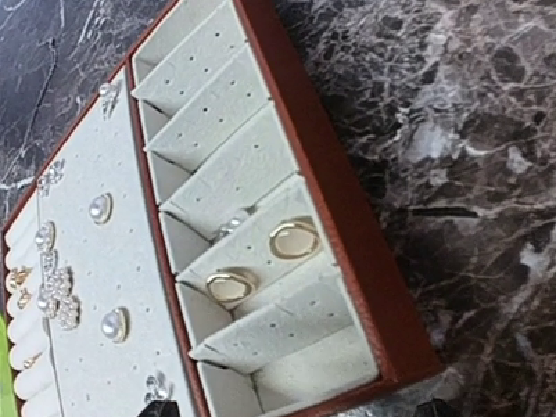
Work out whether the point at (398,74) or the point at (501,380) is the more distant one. The point at (398,74).
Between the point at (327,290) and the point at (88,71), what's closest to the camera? The point at (327,290).
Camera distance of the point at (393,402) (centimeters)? 11.0 cm.
